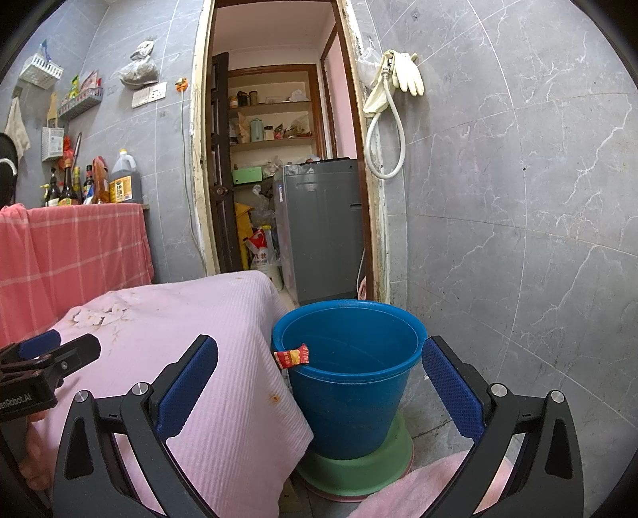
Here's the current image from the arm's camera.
The extra depth of point x=317, y=203 over point x=238, y=429 is 3.7 ft.
The camera depth at point x=172, y=164 is 2.6 ft.
In camera coordinates, point x=259, y=80 has a depth of 6.0 ft.
Of point x=359, y=209 and point x=235, y=182, the one nearer the lens is point x=359, y=209.
The camera's distance to point x=423, y=232 comes out to 2.9 ft.
